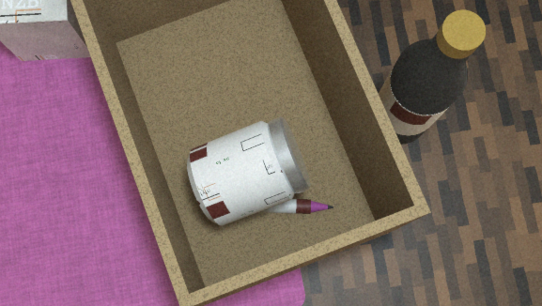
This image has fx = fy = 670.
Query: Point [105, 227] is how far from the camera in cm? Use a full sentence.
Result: The distance between the lens and point [105, 227] is 67.1 cm.
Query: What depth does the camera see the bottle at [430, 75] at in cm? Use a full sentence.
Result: The distance between the lens and the bottle at [430, 75] is 52.6 cm.
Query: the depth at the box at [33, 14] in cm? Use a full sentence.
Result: From where the picture was taken, the box at [33, 14] is about 61.1 cm away.
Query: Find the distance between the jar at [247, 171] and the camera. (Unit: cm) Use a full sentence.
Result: Relative to the camera, the jar at [247, 171] sits at a depth of 58.3 cm.
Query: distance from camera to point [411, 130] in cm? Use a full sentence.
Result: The camera is separated from point [411, 130] by 63.2 cm.
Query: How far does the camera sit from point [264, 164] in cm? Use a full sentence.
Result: The distance between the lens and point [264, 164] is 58.1 cm.
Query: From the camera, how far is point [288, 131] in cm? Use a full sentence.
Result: In this image, the depth of point [288, 131] is roughly 61.6 cm.
